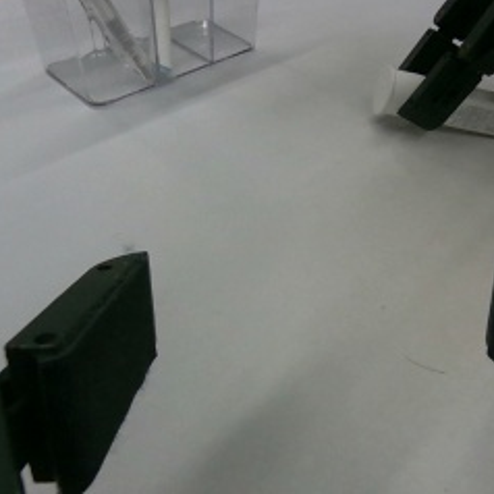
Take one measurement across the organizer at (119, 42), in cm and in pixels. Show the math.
Physical span ≈ 12.8 cm
Edges: (40, 50), (248, 50)
Span in the image = 248 − 40 = 208 px
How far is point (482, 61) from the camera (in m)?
0.21
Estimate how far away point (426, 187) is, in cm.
23.3
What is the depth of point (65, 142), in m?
0.23
